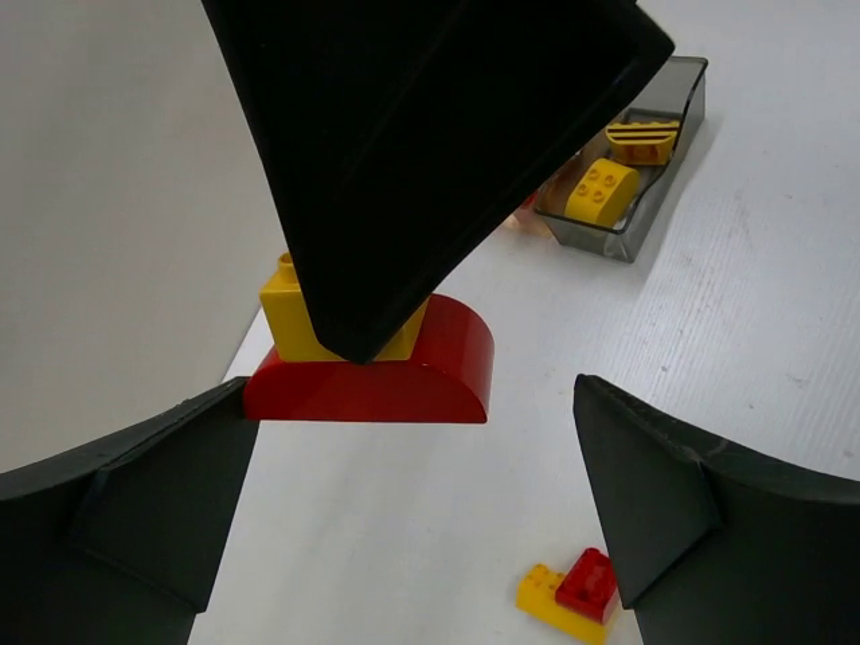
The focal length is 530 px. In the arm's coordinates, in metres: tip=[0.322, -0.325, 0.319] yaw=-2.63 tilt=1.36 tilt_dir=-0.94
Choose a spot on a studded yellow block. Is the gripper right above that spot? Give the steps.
Studded yellow block: at (282, 298)
Spot straight below the gripper: (413, 387)
Offset right in the picture ≈ 0.000 m
Offset up in the picture ≈ 0.004 m
Picture right, in the arm's axes = (cos(yaw), sin(yaw)) = (cos(-2.63), sin(-2.63)) = (-0.872, -0.490)
Picture up, in the arm's axes = (-sin(yaw), cos(yaw)) = (0.490, -0.872)
Move = offset right * picture right + offset up * picture up = 0.000 * (-0.872, -0.490) + 0.004 * (0.490, -0.872) = (0.002, -0.003) m
New position = tip + move = (0.322, -0.325) + (0.002, -0.003) = (0.324, -0.328) m
Distance to move = sqrt(0.002^2 + (-0.003)^2) = 0.004 m
Lined up (within 0.02 m)? 0.004 < 0.02, so yes
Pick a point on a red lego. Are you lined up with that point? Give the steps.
Red lego: at (586, 591)
Spot straight below the gripper: (413, 387)
Offset right in the picture ≈ -0.019 m (as if seen from straight overhead; perspective puts the point's pixel right of the landing spot)
Offset up in the picture ≈ -0.059 m
Picture right, in the arm's axes = (cos(yaw), sin(yaw)) = (cos(-2.63), sin(-2.63)) = (-0.872, -0.490)
Picture up, in the arm's axes = (-sin(yaw), cos(yaw)) = (0.490, -0.872)
Move = offset right * picture right + offset up * picture up = -0.019 * (-0.872, -0.490) + (-0.059) * (0.490, -0.872) = (-0.012, 0.061) m
New position = tip + move = (0.322, -0.325) + (-0.012, 0.061) = (0.310, -0.264) m
Distance to move = sqrt((-0.012)^2 + 0.061^2) = 0.062 m
Lined up (within 0.02 m)? 0.062 >= 0.02, so no
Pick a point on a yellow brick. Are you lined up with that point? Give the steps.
Yellow brick: at (605, 194)
Spot straight below the gripper: (413, 387)
Offset right in the picture ≈ 0.036 m
Offset up in the picture ≈ 0.236 m
Picture right, in the arm's axes = (cos(yaw), sin(yaw)) = (cos(-2.63), sin(-2.63)) = (-0.872, -0.490)
Picture up, in the arm's axes = (-sin(yaw), cos(yaw)) = (0.490, -0.872)
Move = offset right * picture right + offset up * picture up = 0.036 * (-0.872, -0.490) + 0.236 * (0.490, -0.872) = (0.084, -0.223) m
New position = tip + move = (0.322, -0.325) + (0.084, -0.223) = (0.406, -0.548) m
Distance to move = sqrt(0.084^2 + (-0.223)^2) = 0.238 m
Lined up (within 0.02 m)? 0.238 >= 0.02, so no
